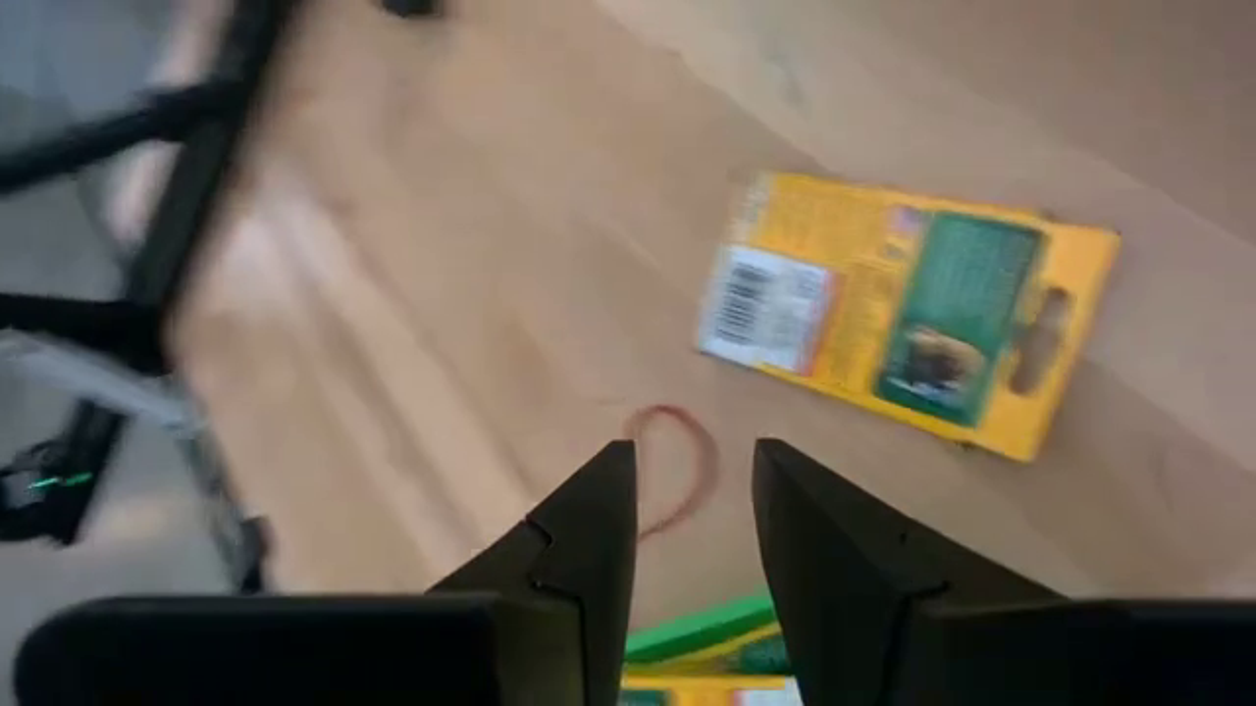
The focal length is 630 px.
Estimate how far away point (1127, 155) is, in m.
0.181
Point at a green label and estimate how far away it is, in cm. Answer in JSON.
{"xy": [952, 332], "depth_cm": 19.5}
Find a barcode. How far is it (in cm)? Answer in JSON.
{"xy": [748, 283], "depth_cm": 23.1}
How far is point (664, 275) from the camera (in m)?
0.267
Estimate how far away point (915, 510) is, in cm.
20.8
